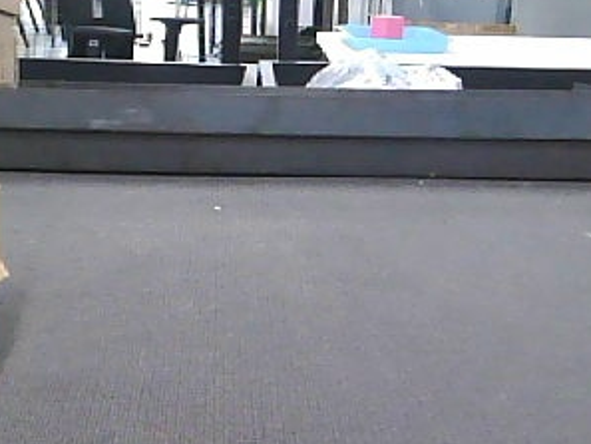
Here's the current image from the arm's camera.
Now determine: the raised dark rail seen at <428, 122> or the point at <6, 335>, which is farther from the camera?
The raised dark rail seen at <428, 122>
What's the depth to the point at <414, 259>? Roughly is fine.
Approximately 72 centimeters
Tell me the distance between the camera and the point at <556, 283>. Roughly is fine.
Approximately 68 centimeters
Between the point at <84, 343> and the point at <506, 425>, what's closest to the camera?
The point at <506, 425>
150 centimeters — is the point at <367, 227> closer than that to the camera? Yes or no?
Yes
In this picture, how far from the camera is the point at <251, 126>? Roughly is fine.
Approximately 92 centimeters
